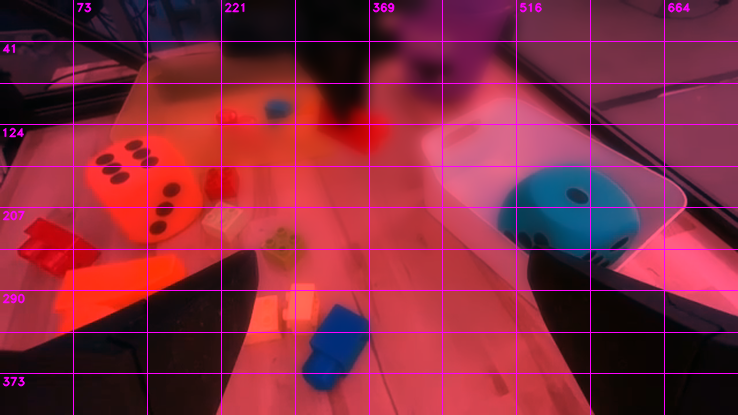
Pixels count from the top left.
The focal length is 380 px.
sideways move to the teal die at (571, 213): Right by 14.5 centimeters.
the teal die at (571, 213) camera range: 28.6 centimeters.
